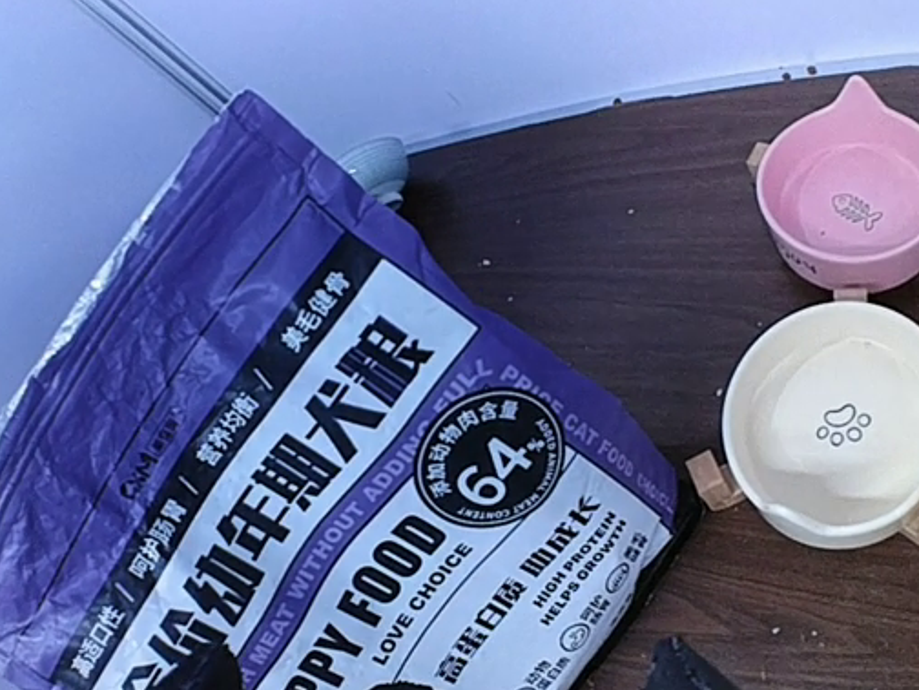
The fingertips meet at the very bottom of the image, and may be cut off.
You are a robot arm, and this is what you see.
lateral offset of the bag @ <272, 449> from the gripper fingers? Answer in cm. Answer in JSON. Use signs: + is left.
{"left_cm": 6.0}
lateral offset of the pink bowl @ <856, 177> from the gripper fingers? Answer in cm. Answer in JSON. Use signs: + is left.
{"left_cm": -27.5}
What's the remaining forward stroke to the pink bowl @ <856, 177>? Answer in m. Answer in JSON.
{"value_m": 0.283}
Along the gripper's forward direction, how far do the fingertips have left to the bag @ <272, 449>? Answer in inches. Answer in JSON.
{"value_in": 4.8}
